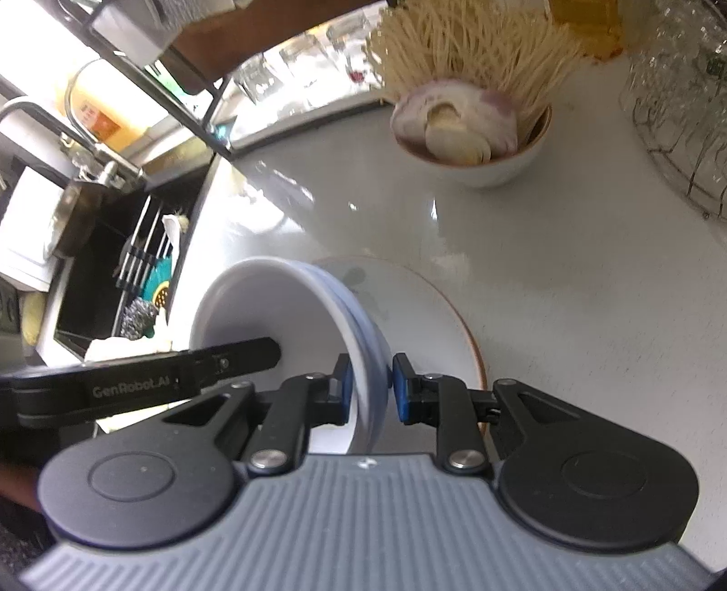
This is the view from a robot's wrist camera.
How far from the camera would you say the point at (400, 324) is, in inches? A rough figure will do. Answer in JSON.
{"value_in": 8}
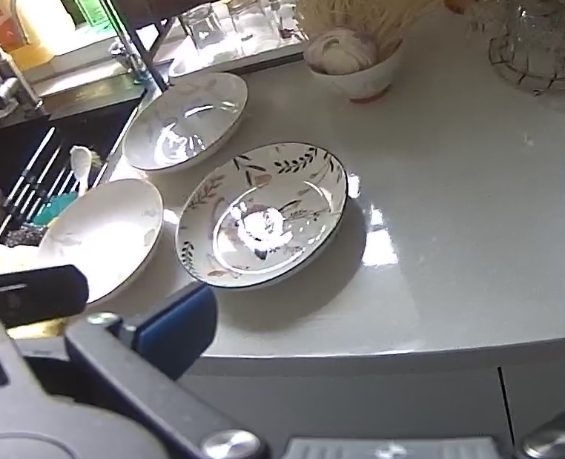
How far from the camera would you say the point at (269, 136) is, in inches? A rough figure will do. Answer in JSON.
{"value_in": 26}
